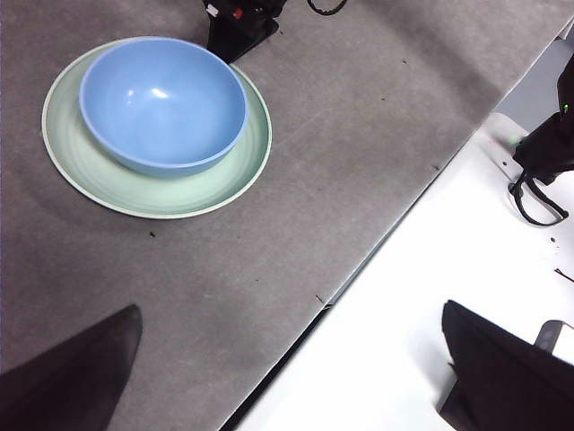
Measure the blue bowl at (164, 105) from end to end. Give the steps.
True span ≈ 13.9 cm
Edge pixels: (81, 107), (247, 107)
Apparent span = 247 − 81 = 166 px
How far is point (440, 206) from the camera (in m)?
0.45
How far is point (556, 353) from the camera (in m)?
0.28
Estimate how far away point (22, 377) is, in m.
0.08
